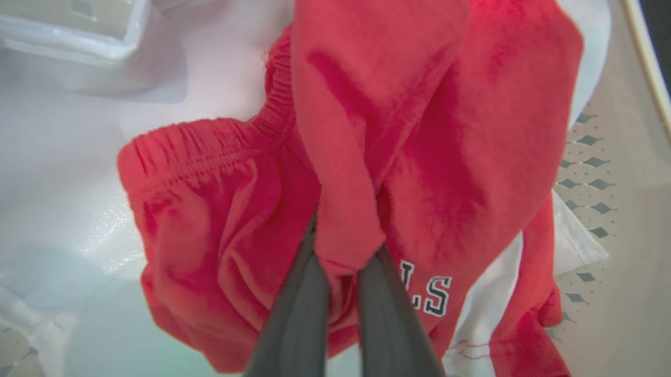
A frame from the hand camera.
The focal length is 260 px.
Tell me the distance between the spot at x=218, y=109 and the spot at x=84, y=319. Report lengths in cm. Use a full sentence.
A straight line from the spot at x=218, y=109 to the spot at x=84, y=319 would be 11.3 cm long.
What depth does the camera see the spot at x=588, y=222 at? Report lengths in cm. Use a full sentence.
The spot at x=588, y=222 appears at a camera distance of 13.7 cm.
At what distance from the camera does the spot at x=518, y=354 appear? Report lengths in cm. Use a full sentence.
Judging by eye, the spot at x=518, y=354 is 11.4 cm from the camera.
